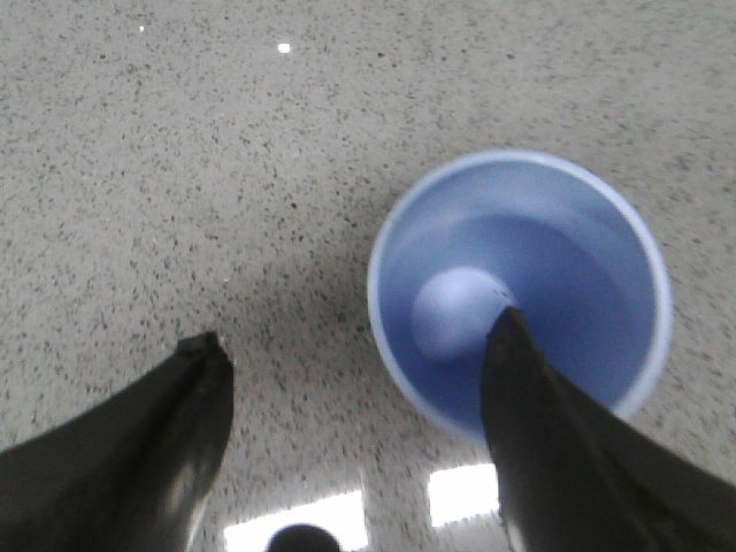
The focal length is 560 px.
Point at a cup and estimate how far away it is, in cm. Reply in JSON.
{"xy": [520, 229], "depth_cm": 20.0}
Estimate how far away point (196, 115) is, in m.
0.281
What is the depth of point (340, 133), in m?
0.275
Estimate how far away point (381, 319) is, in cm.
15.0
